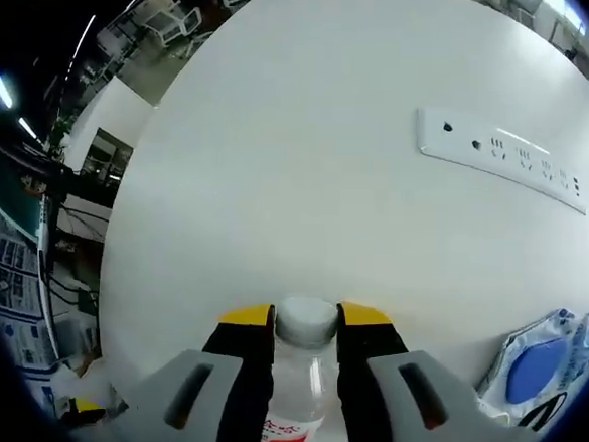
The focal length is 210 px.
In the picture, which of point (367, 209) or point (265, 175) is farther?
point (265, 175)

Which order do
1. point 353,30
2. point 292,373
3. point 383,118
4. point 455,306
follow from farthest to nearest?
point 353,30, point 383,118, point 292,373, point 455,306

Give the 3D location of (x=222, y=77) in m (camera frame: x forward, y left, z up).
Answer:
(0.261, 0.115, 0.221)

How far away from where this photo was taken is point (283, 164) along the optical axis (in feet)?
0.622

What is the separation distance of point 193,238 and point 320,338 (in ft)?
0.546

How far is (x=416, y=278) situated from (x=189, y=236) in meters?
0.215

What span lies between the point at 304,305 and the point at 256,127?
0.185 m

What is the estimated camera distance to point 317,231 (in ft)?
0.548

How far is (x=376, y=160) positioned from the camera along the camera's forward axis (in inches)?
6.45

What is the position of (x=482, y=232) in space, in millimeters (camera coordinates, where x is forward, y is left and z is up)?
(123, -153, -12)

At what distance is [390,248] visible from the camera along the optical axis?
14.7cm

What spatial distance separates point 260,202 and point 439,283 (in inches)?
6.49

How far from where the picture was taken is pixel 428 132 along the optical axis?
0.153m

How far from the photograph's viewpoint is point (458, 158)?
0.139 meters

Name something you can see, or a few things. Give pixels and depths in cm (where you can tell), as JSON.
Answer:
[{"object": "packet", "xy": [542, 361]}, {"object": "white power strip", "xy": [501, 160]}, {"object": "bottle", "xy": [300, 378], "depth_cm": 14.4}]

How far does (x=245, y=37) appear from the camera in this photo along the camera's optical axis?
0.931ft

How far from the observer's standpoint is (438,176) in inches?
5.68

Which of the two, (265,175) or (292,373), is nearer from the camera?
(292,373)
